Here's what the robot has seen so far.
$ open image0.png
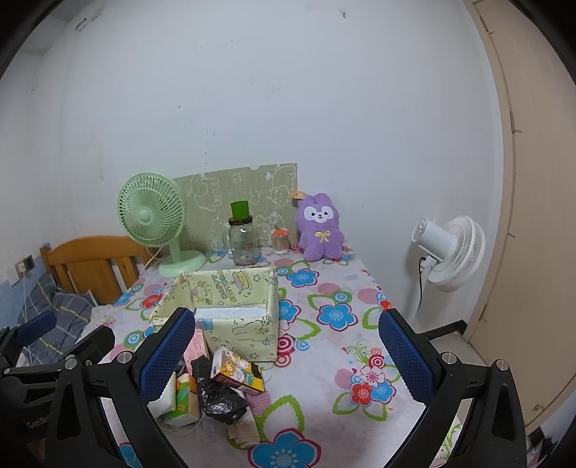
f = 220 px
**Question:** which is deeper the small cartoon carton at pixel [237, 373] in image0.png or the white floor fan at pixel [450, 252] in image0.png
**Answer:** the white floor fan

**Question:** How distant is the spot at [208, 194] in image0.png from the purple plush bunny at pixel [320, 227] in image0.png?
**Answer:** 398 millimeters

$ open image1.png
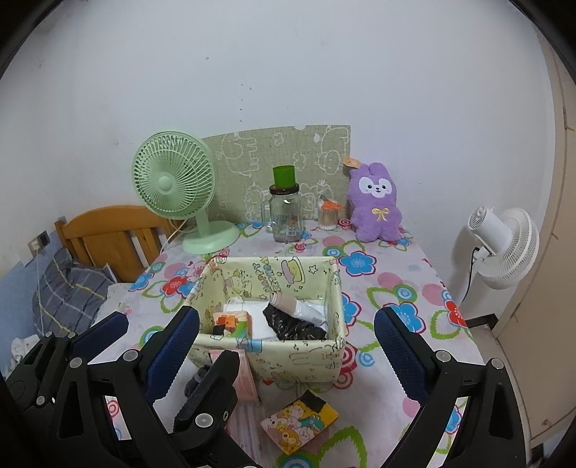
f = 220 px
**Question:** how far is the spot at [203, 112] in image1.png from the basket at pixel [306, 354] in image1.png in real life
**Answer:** 659 millimeters

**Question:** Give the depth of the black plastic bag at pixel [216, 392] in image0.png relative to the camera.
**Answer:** 224 millimeters

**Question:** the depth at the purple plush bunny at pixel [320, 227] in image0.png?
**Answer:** 652 millimeters

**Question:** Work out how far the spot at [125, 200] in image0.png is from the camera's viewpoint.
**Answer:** 488 millimeters

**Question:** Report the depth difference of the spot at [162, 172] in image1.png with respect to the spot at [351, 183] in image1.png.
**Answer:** -159 millimeters

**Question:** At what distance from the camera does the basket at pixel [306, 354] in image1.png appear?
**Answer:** 205 millimeters

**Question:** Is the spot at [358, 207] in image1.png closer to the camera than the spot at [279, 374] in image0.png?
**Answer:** nope

